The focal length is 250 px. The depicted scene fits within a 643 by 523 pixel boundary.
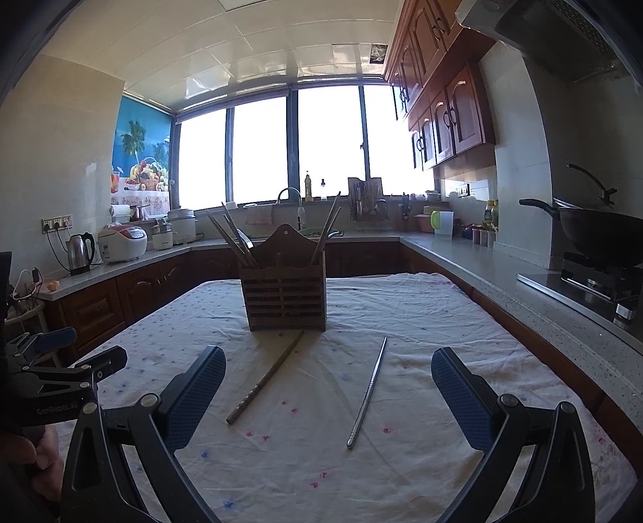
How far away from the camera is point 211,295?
64.4 cm

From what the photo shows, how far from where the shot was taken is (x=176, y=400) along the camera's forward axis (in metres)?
0.062

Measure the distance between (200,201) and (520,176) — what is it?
2598 mm

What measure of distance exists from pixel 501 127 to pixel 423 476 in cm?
110.0

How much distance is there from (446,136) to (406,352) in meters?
1.313

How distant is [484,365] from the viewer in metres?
0.272

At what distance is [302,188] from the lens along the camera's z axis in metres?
2.101

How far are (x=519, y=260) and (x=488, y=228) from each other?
1.077ft

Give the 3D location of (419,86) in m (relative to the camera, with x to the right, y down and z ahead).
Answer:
(0.548, -1.118, 1.066)

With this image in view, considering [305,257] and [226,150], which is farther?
[226,150]

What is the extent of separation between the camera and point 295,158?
206.7 centimetres

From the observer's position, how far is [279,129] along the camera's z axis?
6.656ft

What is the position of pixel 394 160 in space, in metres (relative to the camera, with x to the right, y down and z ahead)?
(0.606, -1.044, 2.005)

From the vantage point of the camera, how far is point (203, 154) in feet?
6.942

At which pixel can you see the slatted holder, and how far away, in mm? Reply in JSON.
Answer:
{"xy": [284, 300], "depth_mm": 422}

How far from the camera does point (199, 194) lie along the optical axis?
2222 mm

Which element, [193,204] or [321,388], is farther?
[193,204]

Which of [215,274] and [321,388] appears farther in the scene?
[215,274]
